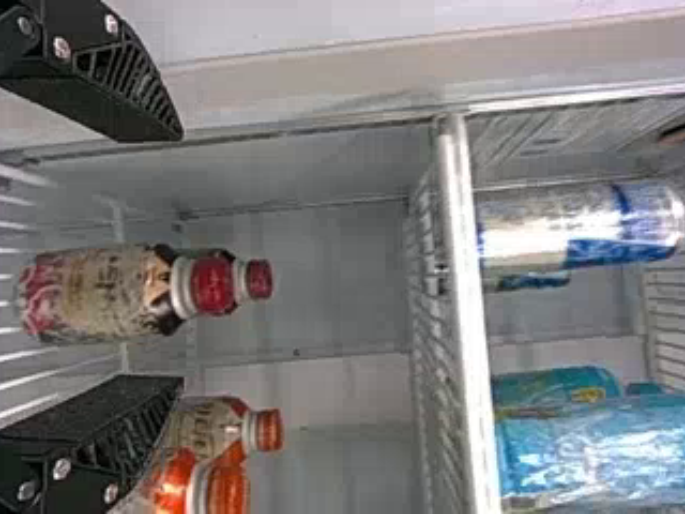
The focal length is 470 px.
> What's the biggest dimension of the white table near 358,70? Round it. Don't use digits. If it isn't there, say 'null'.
null
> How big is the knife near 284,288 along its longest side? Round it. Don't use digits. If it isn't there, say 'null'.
null
